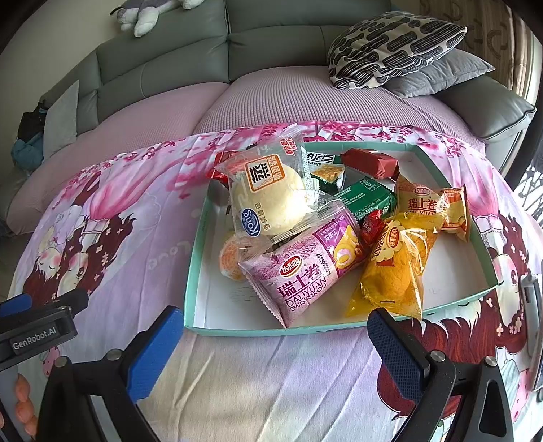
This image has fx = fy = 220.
Along the camera's viewing axis, pixel (397, 236) is 14.8 centimeters out.
Between pixel (262, 149) and pixel (301, 97), the more distant from the lens is pixel (301, 97).
Of pixel (300, 224) and pixel (140, 223), nearest the camera position is pixel (300, 224).
The estimated depth of pixel (346, 347) from the camera is 14.7 centimeters.
In the real scene, pixel (301, 97) and pixel (346, 347) are separated by 49.3 centimeters, point to point.
